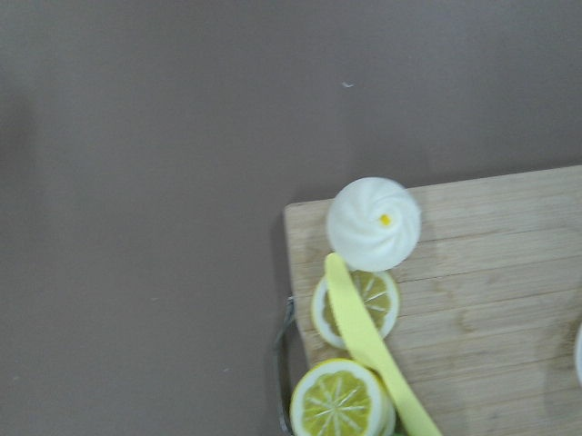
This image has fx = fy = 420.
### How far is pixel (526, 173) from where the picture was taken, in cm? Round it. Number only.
30

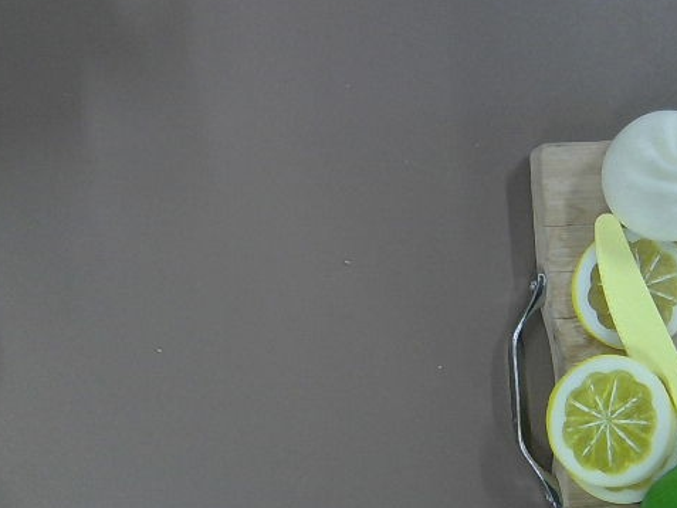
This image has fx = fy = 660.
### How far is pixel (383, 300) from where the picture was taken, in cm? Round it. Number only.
33

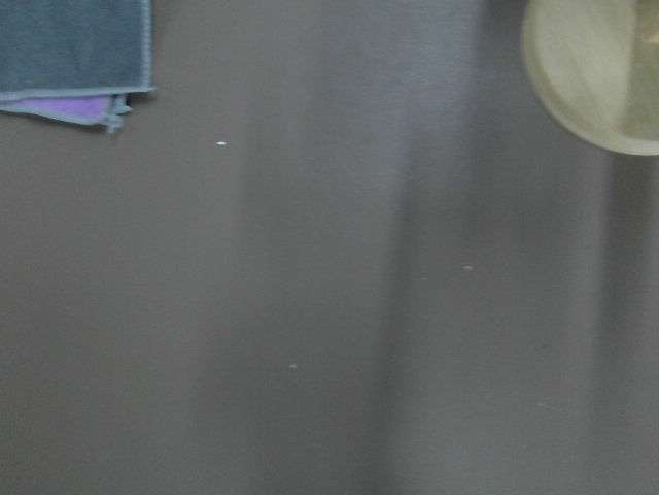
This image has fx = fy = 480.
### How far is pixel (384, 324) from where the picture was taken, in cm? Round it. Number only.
30

